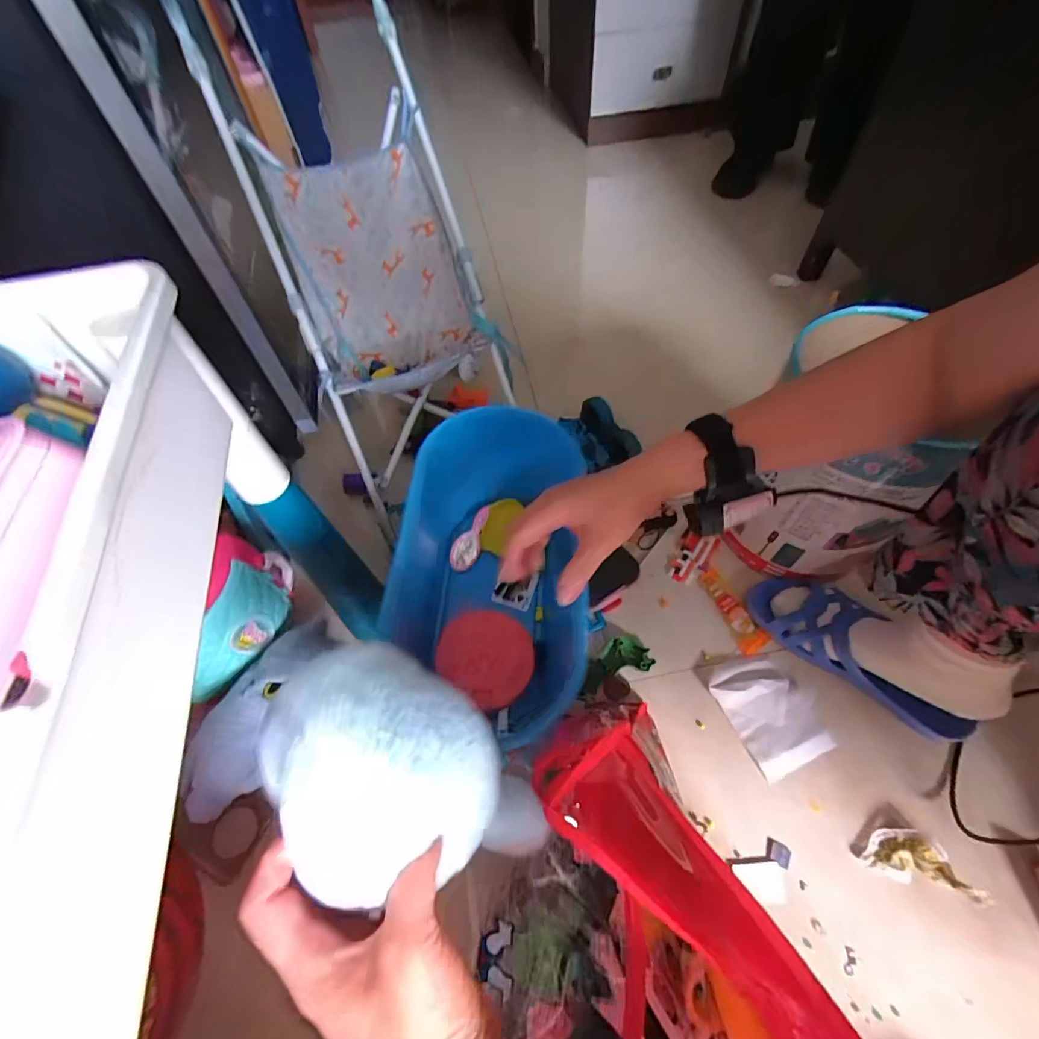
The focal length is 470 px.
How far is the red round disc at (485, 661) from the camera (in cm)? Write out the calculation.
Edges: (484, 609), (485, 713)
Physical size ≈ 13.1 cm
Size in the image = √((485 − 484)² + (713 − 609)²) = 104 px
Depth = focal length × physical size ÷ size in the image = 470 × 13.1 ÷ 104 = 59.2 cm
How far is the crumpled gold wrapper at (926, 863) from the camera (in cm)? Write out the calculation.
Edges: (867, 843), (990, 899)
Physical size ≈ 14.1 cm
Size in the image = √((990 − 867)² + (899 − 843)²) = 135 px
Depth = focal length × physical size ÷ size in the image = 470 × 14.1 ÷ 135 = 49.1 cm
